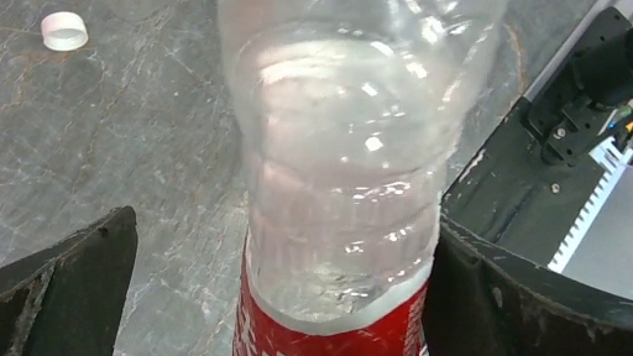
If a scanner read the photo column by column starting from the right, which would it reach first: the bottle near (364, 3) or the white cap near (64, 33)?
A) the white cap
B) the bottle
B
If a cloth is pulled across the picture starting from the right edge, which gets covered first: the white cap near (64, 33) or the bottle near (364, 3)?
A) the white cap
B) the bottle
B
